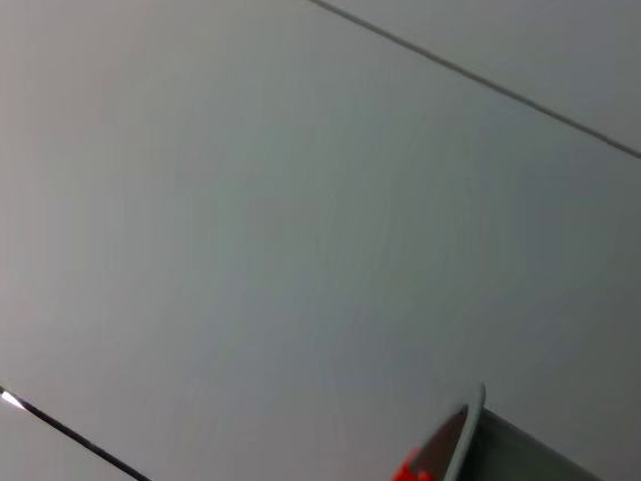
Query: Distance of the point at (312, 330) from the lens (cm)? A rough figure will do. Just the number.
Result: 45
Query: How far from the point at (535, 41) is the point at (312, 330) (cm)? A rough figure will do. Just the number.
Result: 30
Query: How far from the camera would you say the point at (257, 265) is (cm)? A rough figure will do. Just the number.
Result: 47
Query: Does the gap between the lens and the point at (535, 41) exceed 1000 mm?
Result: No.
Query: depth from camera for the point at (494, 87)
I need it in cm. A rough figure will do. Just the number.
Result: 54
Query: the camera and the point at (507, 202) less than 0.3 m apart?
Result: No.
